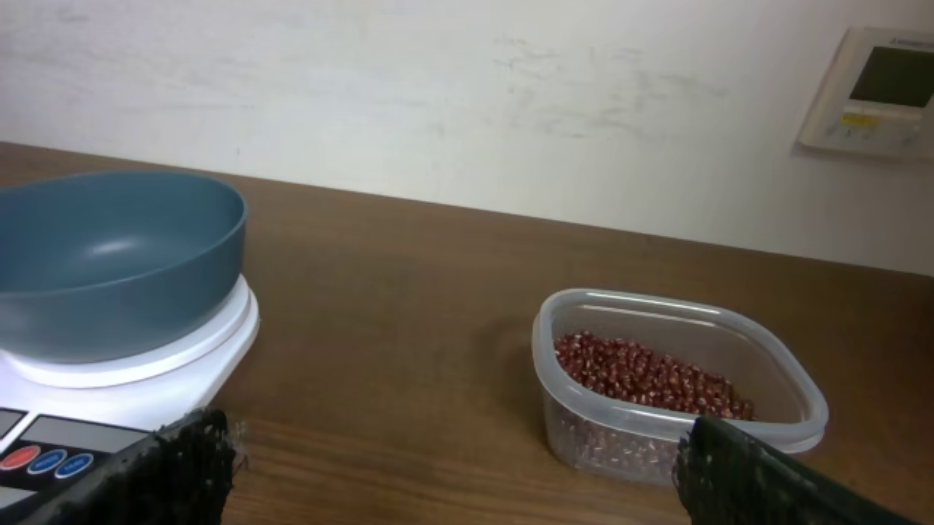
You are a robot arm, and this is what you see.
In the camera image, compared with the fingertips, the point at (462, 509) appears lower.
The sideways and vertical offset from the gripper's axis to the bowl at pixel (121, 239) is 26 cm left and 6 cm down.
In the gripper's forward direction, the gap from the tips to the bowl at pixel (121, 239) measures 26 cm.
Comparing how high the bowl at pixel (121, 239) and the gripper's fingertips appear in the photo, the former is higher.
